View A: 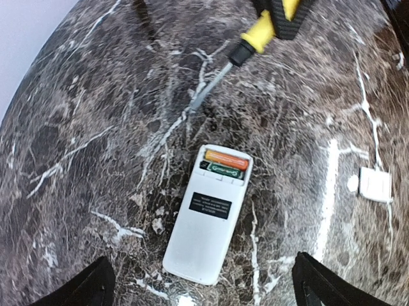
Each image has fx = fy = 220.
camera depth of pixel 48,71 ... 31.5 centimeters.
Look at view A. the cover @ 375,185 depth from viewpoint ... 19.3 centimeters.
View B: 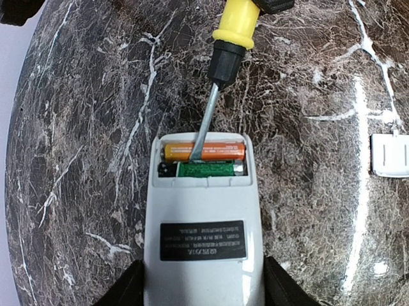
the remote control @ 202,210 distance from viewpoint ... 9.5 centimeters.
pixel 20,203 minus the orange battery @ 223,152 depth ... 18.3 centimeters.
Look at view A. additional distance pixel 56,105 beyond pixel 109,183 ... 4.9 centimeters.
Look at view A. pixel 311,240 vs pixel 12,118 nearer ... Pixel 311,240.
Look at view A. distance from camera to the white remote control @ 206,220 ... 19.3 centimeters.
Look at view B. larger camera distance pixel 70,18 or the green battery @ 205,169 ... Pixel 70,18.
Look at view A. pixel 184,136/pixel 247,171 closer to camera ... Pixel 247,171.
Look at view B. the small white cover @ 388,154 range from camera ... 13.3 centimeters.
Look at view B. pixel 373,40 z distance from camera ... 14.2 centimeters.
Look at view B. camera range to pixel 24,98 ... 32.2 centimeters.
